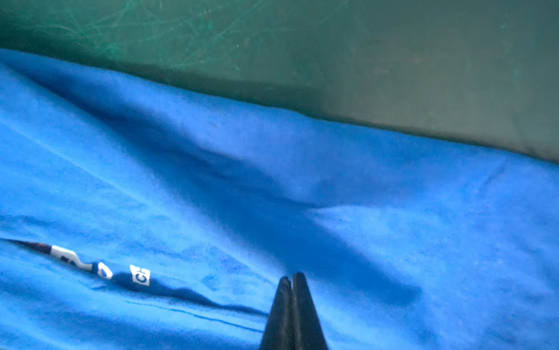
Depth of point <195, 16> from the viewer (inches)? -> 3.9 in.
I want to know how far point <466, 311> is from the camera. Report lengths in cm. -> 12.1 cm.
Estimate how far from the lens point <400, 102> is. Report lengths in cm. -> 10.0 cm.
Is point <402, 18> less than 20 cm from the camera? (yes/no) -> Yes.
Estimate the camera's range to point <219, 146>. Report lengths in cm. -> 11.1 cm.
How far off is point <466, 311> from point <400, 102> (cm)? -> 11.0 cm.
